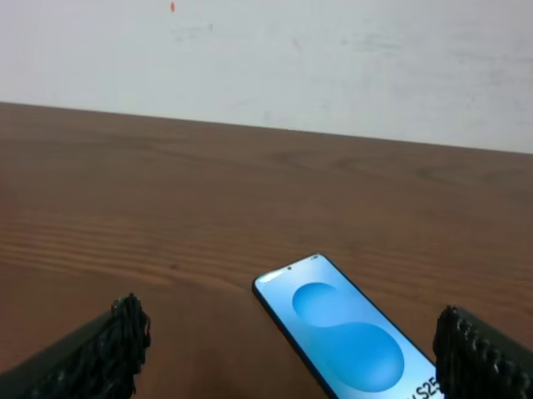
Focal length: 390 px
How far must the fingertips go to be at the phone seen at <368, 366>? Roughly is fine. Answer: 193 mm
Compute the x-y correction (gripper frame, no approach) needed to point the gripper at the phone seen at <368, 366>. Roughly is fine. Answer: 53 mm to the right, 149 mm down
